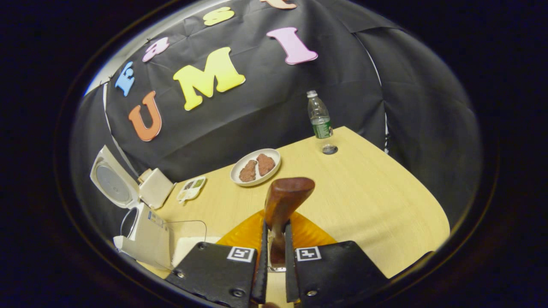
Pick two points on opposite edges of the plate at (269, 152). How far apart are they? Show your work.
Actual size ~ 19.6 cm
Edge pixels: (231, 180), (280, 155)
Size in pixels = sqrt((280 - 231)**2 + (180 - 155)**2) = 55 px
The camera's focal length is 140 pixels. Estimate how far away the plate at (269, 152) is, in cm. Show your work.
Depth = focal length * actual size / size in pixels = 140 * 19.6 / 55 = 49.9 cm
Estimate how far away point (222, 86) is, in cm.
54.0
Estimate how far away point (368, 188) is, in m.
0.241
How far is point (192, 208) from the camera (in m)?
0.409
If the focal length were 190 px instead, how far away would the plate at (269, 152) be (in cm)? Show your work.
Depth = focal length * actual size / size in pixels = 190 * 19.6 / 55 = 67.7 cm
